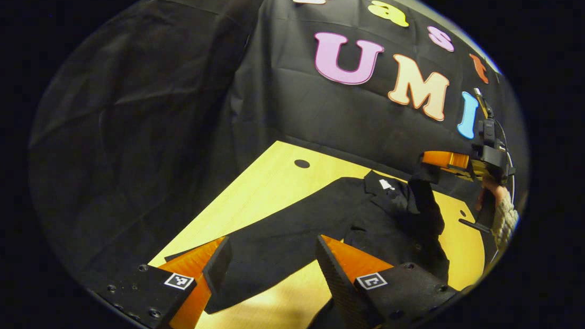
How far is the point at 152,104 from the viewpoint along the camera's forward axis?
28.0 centimetres

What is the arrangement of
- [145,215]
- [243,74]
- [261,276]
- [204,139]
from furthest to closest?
[243,74] > [204,139] > [145,215] > [261,276]

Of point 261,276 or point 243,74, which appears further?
point 243,74

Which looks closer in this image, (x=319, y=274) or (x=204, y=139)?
(x=319, y=274)

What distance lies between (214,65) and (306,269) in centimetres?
70.8

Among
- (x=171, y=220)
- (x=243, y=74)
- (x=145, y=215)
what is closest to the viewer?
(x=145, y=215)

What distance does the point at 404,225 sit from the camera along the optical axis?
0.312 m

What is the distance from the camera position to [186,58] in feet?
1.020

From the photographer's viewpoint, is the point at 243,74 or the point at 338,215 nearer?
the point at 338,215

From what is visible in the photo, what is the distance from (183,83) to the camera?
14.11 inches

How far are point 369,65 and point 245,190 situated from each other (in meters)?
0.756

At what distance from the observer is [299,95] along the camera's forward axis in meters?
0.715

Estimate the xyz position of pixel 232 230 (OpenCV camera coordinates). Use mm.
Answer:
(-97, 123, 245)

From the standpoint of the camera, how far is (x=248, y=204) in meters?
0.308

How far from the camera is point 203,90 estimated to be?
46.7 cm

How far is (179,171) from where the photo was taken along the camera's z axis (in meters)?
0.467

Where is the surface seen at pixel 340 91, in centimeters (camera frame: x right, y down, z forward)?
(22.1, -36.7, 66.2)

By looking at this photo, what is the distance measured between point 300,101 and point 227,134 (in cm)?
39.0

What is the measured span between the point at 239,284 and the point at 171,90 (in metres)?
0.513

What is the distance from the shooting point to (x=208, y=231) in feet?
0.741

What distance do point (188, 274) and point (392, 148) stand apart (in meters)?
0.861

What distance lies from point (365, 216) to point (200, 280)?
0.351 meters

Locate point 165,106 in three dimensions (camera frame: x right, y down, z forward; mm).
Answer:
(-333, -180, 327)
